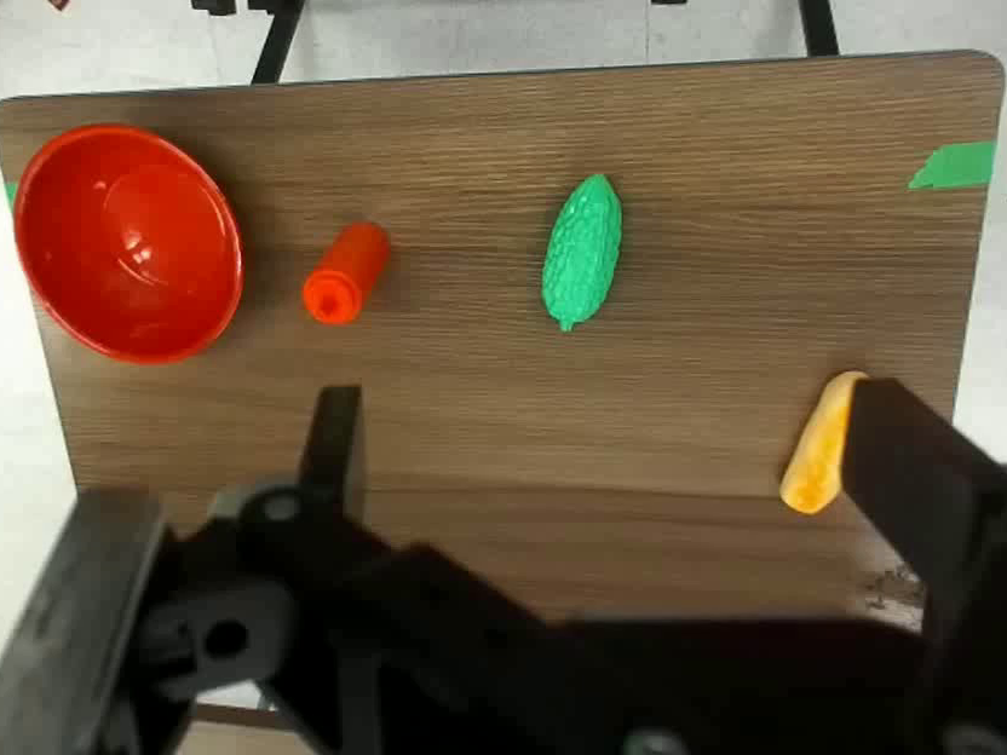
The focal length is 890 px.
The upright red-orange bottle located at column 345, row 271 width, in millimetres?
It's about 36 millimetres across.
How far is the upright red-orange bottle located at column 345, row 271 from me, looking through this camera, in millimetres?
Its depth is about 519 millimetres.
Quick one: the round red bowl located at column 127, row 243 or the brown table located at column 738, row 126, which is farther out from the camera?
The round red bowl, I'd say.
